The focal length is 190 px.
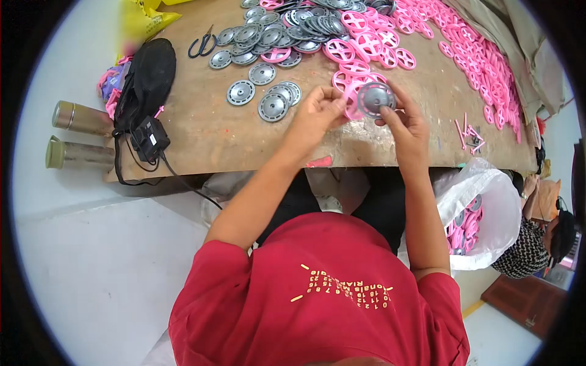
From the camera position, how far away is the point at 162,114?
12.85 inches

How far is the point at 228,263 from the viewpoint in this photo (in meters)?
0.23

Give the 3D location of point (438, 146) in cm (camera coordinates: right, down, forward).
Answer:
(33.3, -9.5, 35.7)

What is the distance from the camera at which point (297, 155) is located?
0.794ft

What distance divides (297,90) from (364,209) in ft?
1.52

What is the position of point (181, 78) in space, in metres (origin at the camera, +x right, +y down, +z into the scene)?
(-0.285, -0.254, 0.326)

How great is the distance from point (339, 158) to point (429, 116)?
269mm

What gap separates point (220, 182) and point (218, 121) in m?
0.59

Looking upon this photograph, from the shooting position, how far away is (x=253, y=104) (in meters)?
0.34

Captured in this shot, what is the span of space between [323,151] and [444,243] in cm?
28.1

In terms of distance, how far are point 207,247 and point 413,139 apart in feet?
1.12

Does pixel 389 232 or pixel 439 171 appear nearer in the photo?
pixel 439 171

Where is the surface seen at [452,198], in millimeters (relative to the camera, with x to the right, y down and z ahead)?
(320, 29, 302)

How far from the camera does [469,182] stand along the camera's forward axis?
0.918 feet

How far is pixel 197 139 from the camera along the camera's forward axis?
1.088ft

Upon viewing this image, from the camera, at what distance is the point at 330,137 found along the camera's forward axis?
0.35m

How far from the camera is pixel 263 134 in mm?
339

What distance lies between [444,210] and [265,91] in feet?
1.46

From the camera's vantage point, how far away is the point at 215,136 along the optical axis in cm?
33.2
